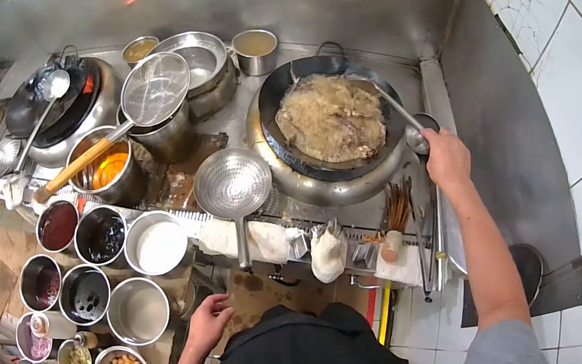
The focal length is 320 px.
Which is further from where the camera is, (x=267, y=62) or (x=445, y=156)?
(x=267, y=62)

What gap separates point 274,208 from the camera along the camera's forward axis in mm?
966

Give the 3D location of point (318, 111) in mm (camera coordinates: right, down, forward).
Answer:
(84, -209, 929)

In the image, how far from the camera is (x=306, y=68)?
3.189 feet

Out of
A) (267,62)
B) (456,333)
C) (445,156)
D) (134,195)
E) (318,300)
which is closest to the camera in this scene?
(445,156)

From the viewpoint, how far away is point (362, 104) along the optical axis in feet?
3.079

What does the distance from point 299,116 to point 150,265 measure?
0.595 m

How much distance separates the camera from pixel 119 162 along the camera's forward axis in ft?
2.984

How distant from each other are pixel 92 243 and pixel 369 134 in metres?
0.867

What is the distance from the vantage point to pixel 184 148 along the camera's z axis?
99.4cm

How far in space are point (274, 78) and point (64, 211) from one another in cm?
74.4

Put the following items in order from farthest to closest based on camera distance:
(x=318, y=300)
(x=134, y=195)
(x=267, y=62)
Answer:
(x=318, y=300)
(x=267, y=62)
(x=134, y=195)

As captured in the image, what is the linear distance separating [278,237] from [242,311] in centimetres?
74.8

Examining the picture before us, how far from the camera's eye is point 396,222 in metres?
0.860

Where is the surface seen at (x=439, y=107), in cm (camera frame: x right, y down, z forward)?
(54.5, -26.4, 104.2)

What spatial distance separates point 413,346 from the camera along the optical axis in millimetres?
1044

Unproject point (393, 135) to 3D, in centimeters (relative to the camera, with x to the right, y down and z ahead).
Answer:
(31.2, -13.8, 92.1)

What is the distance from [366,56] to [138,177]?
980 mm

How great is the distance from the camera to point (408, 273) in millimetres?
808

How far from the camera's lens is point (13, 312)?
121.6cm

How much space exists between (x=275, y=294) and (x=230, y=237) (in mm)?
716

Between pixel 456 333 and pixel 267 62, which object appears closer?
pixel 456 333
